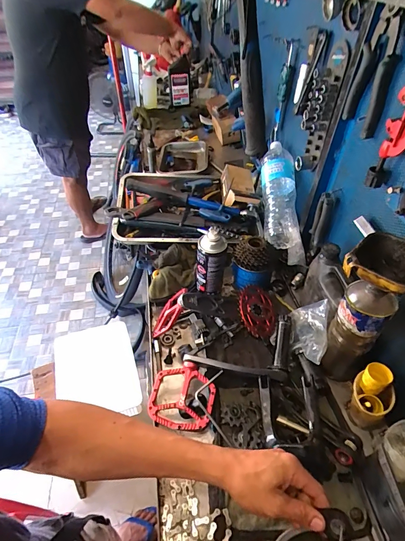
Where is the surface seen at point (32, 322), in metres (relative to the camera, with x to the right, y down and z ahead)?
(-0.965, 0.292, 1.786)

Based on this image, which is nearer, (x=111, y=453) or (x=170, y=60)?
(x=111, y=453)

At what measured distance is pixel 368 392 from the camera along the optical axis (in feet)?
1.758

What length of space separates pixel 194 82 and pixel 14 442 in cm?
213.0

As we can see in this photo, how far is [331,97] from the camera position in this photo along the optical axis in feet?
2.140

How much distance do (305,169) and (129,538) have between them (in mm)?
1307

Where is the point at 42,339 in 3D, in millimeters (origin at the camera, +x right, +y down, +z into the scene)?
(-870, 374, 1708)

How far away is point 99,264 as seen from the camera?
210.8cm

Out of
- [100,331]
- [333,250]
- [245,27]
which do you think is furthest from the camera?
[100,331]

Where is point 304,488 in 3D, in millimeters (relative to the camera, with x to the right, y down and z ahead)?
(121, 259, 374)

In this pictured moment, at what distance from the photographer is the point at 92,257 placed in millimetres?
2183

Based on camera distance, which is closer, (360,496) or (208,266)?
(360,496)

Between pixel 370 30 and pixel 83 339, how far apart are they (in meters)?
1.182

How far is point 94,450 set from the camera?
14.67 inches

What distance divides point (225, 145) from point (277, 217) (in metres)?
0.764

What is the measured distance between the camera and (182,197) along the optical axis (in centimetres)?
86.9

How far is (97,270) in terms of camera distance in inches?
81.60

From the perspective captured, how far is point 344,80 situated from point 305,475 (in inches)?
26.31

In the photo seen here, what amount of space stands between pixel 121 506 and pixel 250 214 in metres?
1.170

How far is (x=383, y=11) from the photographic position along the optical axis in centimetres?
47.5

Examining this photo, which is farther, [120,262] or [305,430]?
[120,262]

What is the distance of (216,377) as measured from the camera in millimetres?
581

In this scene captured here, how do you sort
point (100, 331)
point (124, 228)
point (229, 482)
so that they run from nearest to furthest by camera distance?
1. point (229, 482)
2. point (124, 228)
3. point (100, 331)
